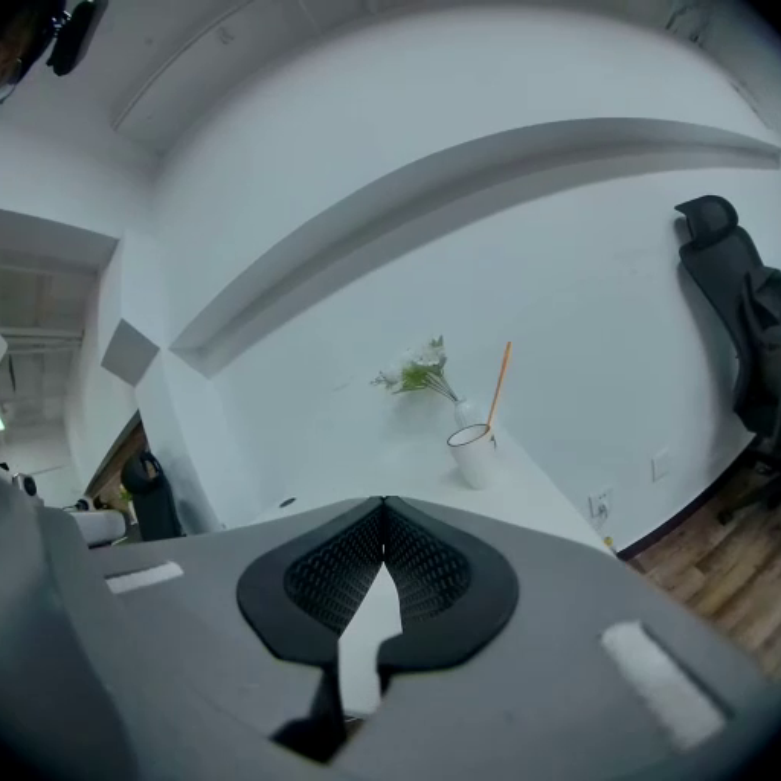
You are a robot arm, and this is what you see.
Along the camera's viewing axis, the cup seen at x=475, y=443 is 34.0 centimetres out.
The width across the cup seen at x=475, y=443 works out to 6.9 centimetres.
